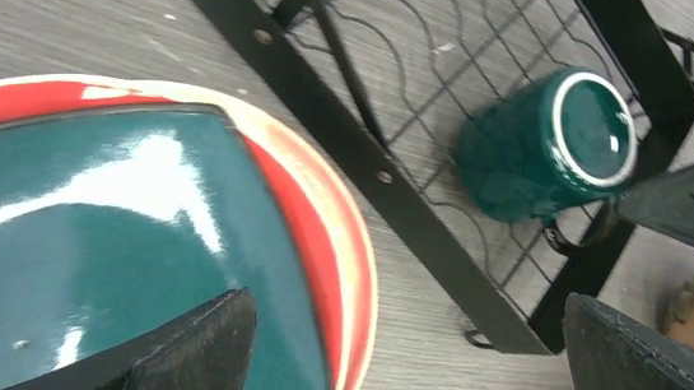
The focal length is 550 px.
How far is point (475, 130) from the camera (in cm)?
37.7
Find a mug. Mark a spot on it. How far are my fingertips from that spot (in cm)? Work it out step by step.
Where the fingertips would meet: at (405, 306), depth ≈ 14.9 cm
Mug: at (546, 148), depth ≈ 31.6 cm
Ahead = object depth − fingertip depth = 31.6 − 14.9 = 16.7 cm
Right of the fingertips ≈ 7.8 cm
Down from the fingertips ≈ -7.0 cm
Total distance = √(ahead² + right² + down²) = √(16.7² + 7.8² + (-7.0)²) = 19.7 cm
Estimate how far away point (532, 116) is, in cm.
32.3
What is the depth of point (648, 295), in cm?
50.6
